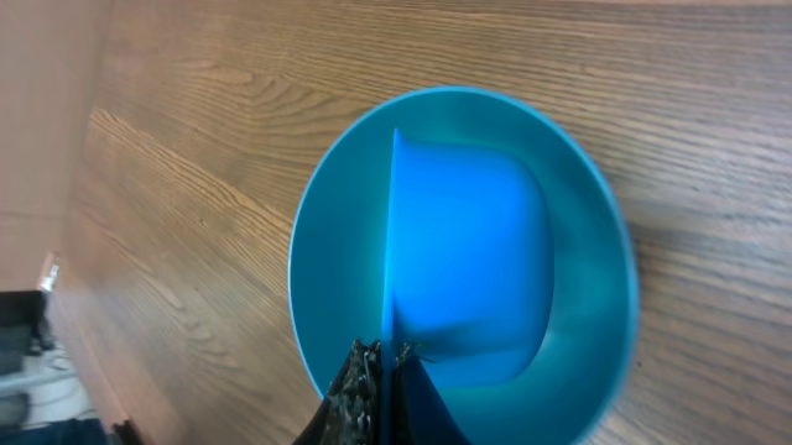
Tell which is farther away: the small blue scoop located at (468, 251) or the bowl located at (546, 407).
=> bowl
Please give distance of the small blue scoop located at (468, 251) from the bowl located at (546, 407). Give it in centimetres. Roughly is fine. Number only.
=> 11
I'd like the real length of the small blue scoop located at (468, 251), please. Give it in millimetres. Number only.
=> 69
